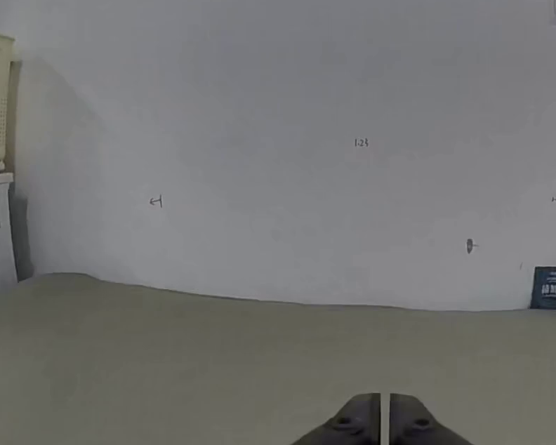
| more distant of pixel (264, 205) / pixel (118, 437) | Pixel (264, 205). |
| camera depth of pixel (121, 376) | 714 millimeters. |
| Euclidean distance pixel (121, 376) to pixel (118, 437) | 190 millimeters. |
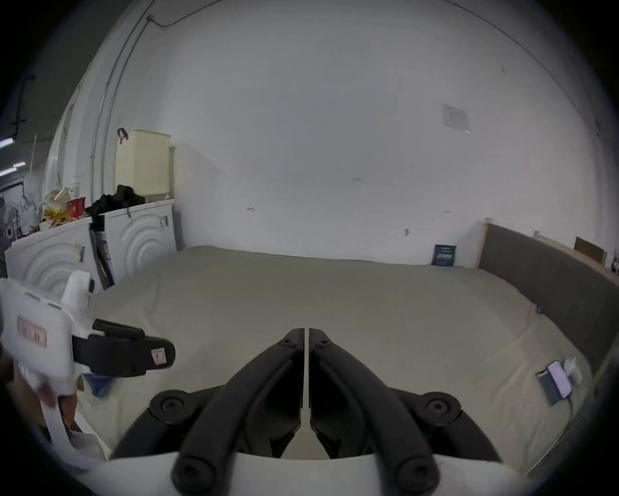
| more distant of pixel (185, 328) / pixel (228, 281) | Pixel (228, 281). |
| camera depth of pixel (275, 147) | 1015 millimeters. |
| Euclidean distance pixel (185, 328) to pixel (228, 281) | 322 millimeters. |
